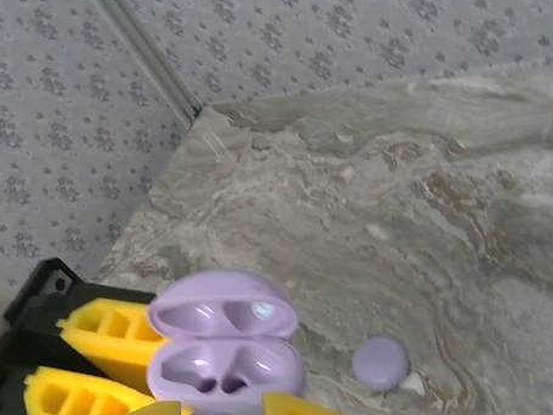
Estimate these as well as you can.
[request] Mirror this picture across its vertical midline: is the lilac disc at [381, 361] now left or right of centre?
[reply] Left.
[request] If you cut the photo in half but wanted to keep the lilac disc, which half would you keep, left or right?
[reply] Right.
